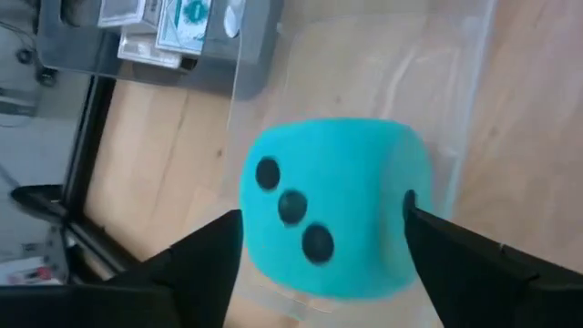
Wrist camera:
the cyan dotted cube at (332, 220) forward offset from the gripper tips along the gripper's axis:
12 mm.
